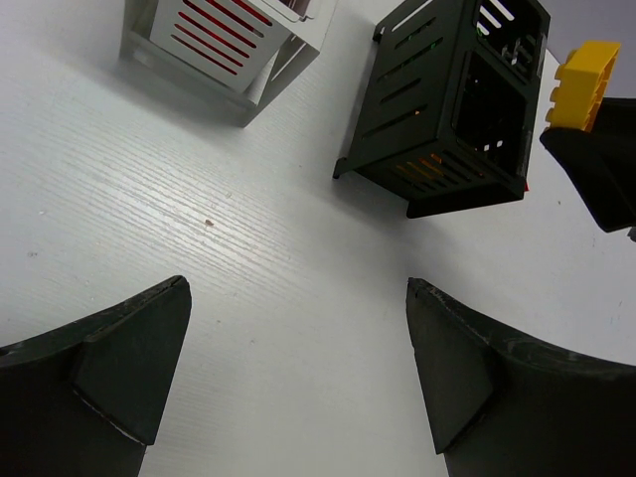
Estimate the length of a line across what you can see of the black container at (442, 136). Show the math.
Physical span ≈ 14.8 cm
Edge pixels: (366, 93), (533, 117)
Span in the image = √((533 - 366)² + (117 - 93)²) = 169 px
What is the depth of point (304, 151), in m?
0.366
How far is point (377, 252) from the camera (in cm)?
40.0
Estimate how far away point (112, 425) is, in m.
0.093
